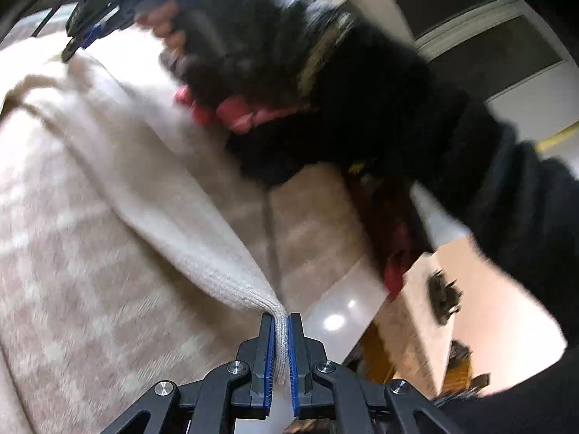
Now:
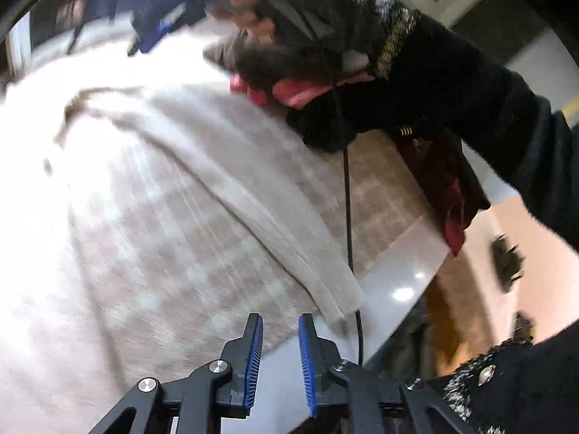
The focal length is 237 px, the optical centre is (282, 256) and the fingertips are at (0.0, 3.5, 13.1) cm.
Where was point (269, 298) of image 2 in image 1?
[181, 358]
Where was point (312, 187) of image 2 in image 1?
[244, 227]
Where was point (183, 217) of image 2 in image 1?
[92, 254]
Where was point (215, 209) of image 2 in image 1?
[126, 249]
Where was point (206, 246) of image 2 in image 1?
[114, 294]
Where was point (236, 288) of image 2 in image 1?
[145, 346]
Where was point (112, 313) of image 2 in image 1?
[20, 363]
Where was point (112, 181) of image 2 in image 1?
[26, 196]
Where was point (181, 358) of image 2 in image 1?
[89, 419]
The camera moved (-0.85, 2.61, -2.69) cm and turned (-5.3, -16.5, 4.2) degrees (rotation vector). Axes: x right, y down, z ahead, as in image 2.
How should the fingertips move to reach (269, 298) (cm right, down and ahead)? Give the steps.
Match in image 1: (181, 358)
Lens distortion: too large to triangulate
Depth by eye ~ 18.5 cm
Right of the camera = (x - centre x) * depth / focal length = (269 - 282) * 18.5 / 237 = -1.0 cm
Down from the camera = (y - centre y) * depth / focal length = (298 - 256) * 18.5 / 237 = 3.3 cm
From the fingertips = (right, down, depth) - fingertips = (-1.0, 3.3, 18.5) - (0.0, 3.5, 13.1) = (-1.0, -0.2, 5.4) cm
Between the fingers? no
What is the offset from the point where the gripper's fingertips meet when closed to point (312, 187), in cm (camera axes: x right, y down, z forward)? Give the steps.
Match in image 1: (244, 227)
Lens distortion: too large to triangulate
Depth by eye ~ 24.0 cm
Right of the camera ~ 3.2 cm
Down from the camera ~ -7.2 cm
From the fingertips = (right, down, depth) - fingertips = (3.2, -7.2, 24.0) - (0.0, 3.5, 13.1) = (3.2, -10.7, 10.9) cm
Between the fingers? no
